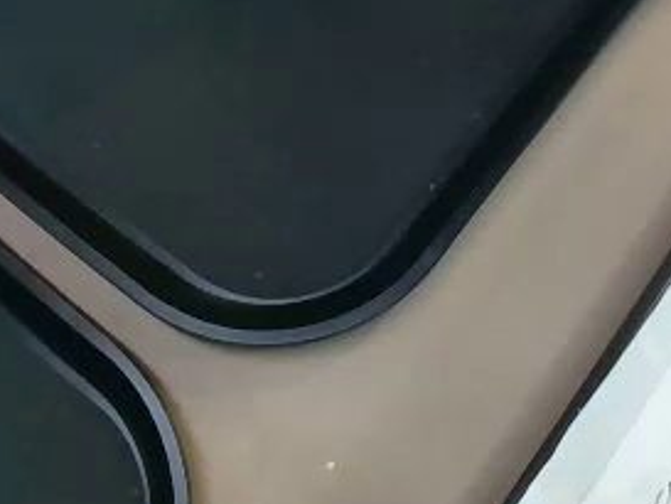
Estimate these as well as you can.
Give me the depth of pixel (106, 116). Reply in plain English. Around 280 mm.
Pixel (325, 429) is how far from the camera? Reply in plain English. 251 mm or so.
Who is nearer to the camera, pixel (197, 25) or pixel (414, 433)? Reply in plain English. Pixel (414, 433) sits closer.
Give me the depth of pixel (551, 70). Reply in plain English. Estimated at 275 mm.
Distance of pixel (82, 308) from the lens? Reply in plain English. Its depth is about 266 mm.
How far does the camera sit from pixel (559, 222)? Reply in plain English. 264 mm, roughly.
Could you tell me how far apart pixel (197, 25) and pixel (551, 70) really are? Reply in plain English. I get 116 mm.
